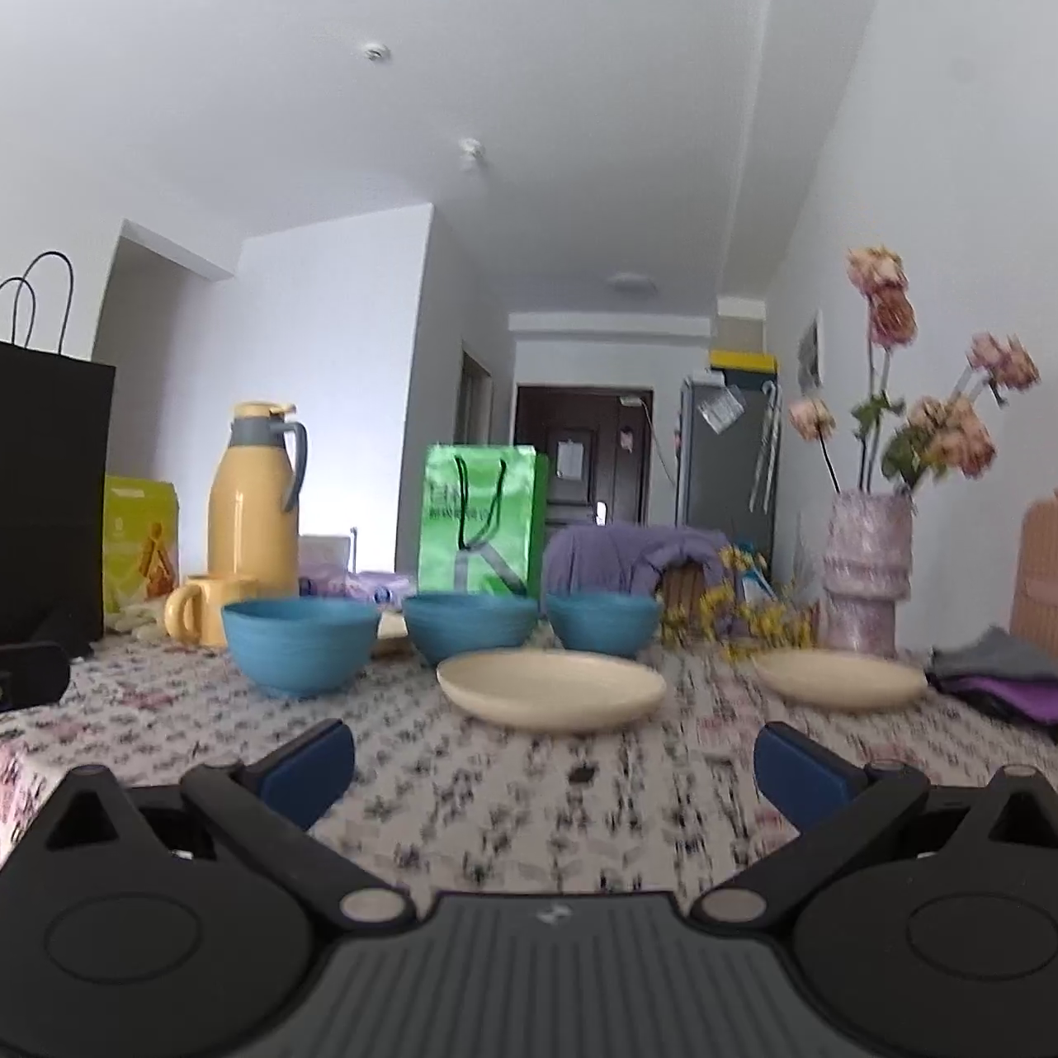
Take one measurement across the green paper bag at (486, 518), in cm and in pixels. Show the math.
Physical size: about 18.0 cm
Edges: (422, 515), (544, 522)
Apparent size = sqrt((544 - 422)^2 + (522 - 515)^2) = 122 px
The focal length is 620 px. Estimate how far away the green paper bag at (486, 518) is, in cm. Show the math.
Depth = focal length * physical size / apparent size = 620 * 18.0 / 122 = 91.5 cm
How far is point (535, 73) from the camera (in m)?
1.805
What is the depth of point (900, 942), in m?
0.045
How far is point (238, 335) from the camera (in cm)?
316.1
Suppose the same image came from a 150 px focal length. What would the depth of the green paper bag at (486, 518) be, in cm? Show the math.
Depth = focal length * physical size / apparent size = 150 * 18.0 / 122 = 22.1 cm
